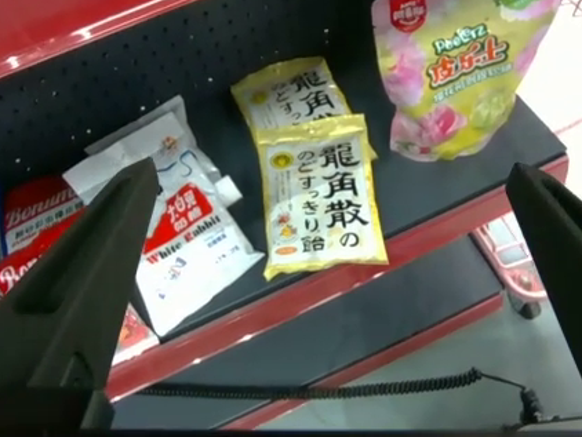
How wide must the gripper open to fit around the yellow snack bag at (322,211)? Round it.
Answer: 0.12 m
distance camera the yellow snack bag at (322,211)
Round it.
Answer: 0.50 m
